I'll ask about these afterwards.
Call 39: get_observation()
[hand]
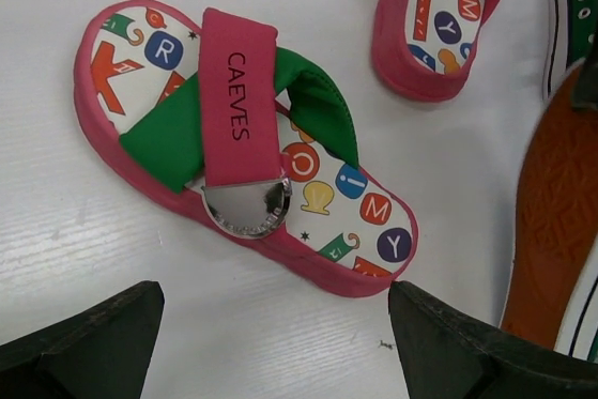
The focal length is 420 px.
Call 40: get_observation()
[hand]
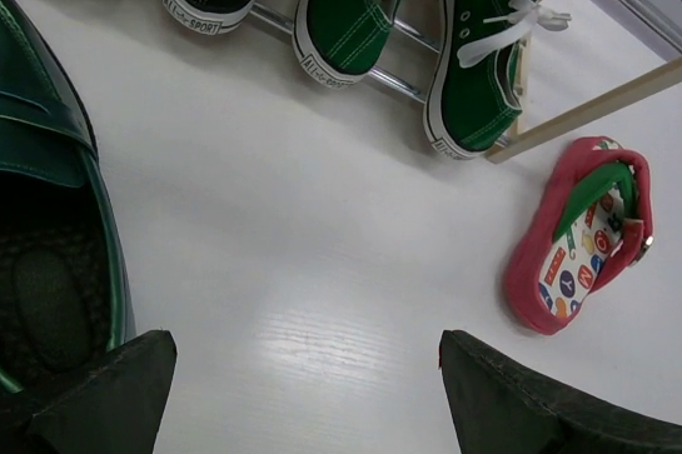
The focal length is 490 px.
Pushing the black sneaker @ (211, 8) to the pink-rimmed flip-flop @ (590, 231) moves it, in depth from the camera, farther
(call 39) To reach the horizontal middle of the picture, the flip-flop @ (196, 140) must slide right.
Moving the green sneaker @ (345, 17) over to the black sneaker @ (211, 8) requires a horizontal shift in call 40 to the left.
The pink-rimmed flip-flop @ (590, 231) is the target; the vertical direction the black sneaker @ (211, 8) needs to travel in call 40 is down.
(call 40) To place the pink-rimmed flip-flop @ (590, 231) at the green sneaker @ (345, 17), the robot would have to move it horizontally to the left in the image.
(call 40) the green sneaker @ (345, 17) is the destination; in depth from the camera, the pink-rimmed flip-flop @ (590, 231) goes closer
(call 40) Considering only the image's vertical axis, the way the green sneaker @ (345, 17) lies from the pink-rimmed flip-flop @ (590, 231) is up.
